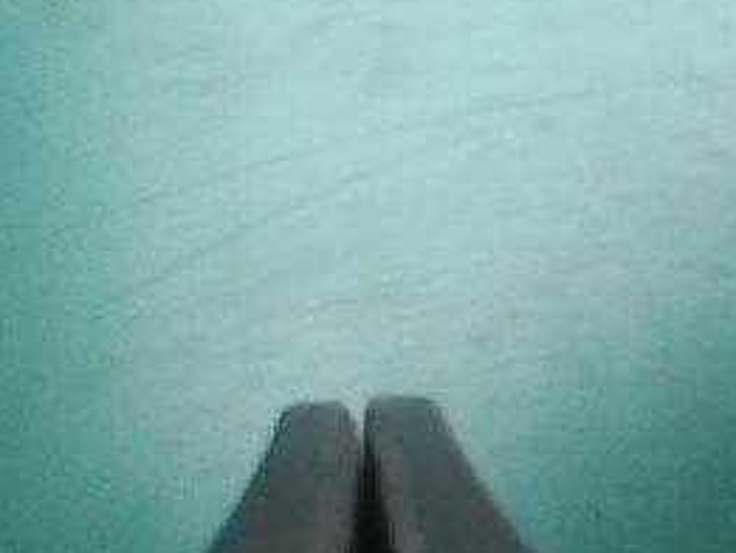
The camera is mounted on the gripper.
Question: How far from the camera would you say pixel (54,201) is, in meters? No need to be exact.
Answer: Its depth is about 0.31 m.

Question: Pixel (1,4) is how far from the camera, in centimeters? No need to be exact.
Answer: That's 32 cm.

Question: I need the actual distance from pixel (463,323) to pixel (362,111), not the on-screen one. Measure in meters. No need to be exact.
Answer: approx 0.05 m

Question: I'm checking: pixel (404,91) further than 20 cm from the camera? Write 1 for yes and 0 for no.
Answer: 1

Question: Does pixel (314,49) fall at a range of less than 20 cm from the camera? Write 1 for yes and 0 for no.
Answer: 0

